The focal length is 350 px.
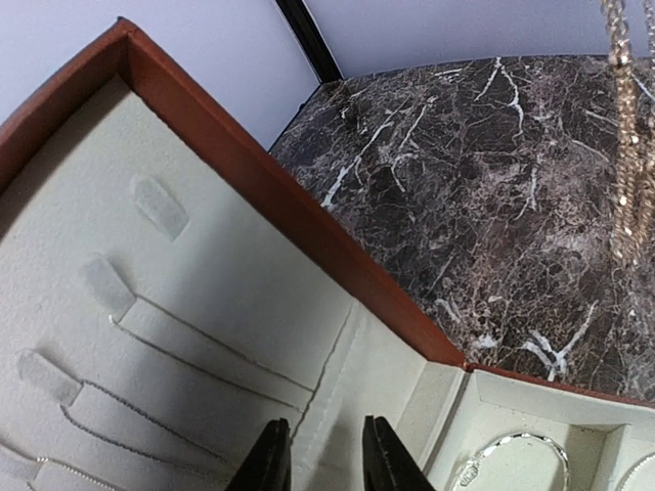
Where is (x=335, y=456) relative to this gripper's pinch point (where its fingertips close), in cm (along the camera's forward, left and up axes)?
(2.3, -0.4, -2.4)

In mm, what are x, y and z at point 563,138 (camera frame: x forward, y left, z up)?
(256, -222, 99)

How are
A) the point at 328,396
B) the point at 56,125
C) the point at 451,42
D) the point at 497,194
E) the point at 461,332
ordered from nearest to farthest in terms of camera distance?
1. the point at 56,125
2. the point at 328,396
3. the point at 461,332
4. the point at 497,194
5. the point at 451,42

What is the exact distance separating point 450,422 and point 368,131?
1.123 feet

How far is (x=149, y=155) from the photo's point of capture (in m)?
0.081

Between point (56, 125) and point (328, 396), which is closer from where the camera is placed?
point (56, 125)

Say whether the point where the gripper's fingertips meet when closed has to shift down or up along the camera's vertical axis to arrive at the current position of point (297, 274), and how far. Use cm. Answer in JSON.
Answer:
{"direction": "up", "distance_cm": 4.5}

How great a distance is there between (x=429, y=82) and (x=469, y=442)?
0.414 metres

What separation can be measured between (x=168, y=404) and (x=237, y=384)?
2.2 centimetres

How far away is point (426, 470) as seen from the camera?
0.119 meters

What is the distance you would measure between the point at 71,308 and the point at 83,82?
5.2 cm

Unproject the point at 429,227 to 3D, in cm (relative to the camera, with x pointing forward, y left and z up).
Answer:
(27.1, -8.8, 1.6)

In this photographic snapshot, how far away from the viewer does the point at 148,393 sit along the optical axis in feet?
0.259

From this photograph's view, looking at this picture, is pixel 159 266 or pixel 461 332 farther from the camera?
pixel 461 332

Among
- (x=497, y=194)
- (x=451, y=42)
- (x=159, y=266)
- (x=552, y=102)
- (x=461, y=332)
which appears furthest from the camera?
(x=451, y=42)

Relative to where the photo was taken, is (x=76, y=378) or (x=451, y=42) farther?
(x=451, y=42)

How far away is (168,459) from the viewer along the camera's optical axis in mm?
80

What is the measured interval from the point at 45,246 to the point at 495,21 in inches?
22.18

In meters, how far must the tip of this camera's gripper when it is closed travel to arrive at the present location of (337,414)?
0.026

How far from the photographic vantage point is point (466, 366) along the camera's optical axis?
0.460ft

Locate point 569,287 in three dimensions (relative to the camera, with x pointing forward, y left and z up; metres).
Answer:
(0.185, -0.161, -0.026)

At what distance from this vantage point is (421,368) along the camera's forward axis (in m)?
0.148

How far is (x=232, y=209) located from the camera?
0.097 metres

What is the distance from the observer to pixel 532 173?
25.2cm

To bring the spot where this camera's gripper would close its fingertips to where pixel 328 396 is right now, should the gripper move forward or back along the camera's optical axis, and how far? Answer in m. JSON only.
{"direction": "forward", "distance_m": 0.023}

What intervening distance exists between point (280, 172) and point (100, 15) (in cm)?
39.9

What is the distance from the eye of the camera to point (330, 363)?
117mm
